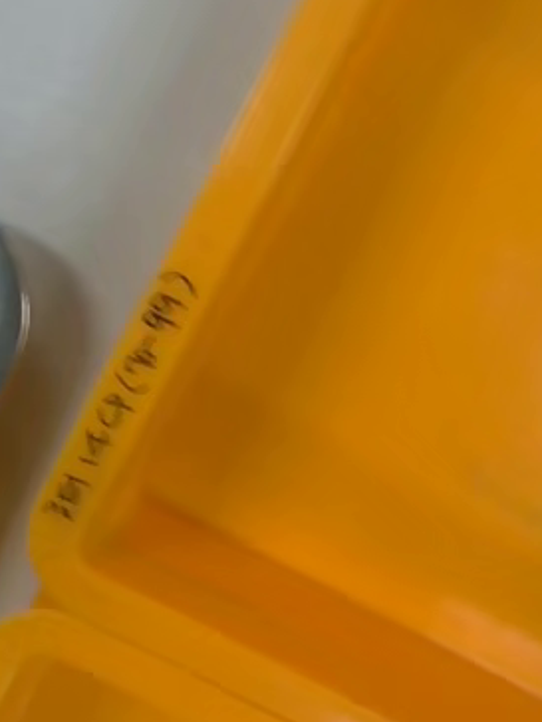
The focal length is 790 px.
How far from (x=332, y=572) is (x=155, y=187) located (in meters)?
0.15

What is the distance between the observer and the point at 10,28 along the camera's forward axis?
0.879 feet

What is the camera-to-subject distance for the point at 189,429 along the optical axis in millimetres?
283

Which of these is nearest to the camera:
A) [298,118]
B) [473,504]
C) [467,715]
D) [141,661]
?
[298,118]

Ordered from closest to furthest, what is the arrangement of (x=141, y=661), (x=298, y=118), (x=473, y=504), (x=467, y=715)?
(x=298, y=118) < (x=141, y=661) < (x=467, y=715) < (x=473, y=504)

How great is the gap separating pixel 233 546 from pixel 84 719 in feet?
0.31

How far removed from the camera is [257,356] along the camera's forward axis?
0.918ft

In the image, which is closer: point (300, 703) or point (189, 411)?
point (300, 703)

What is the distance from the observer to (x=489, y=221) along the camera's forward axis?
271 millimetres

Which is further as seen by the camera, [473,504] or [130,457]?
[473,504]

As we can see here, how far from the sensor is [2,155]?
10.79 inches

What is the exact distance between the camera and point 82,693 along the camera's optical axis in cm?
29.9

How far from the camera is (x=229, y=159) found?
0.21 metres

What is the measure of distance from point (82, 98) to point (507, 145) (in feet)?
0.47

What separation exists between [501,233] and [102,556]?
0.17 m

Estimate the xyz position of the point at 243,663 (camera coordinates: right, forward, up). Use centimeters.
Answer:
(-0.8, 22.7, -9.0)

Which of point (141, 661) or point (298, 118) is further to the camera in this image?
point (141, 661)

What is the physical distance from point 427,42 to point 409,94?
17 millimetres

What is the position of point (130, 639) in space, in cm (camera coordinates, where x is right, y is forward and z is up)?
(-4.1, 22.6, -8.2)

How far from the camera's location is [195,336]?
21.5 cm

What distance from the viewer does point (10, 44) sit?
0.882ft

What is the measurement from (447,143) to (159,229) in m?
0.10

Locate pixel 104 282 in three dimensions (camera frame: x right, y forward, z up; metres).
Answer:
(-0.058, 0.279, 0.027)
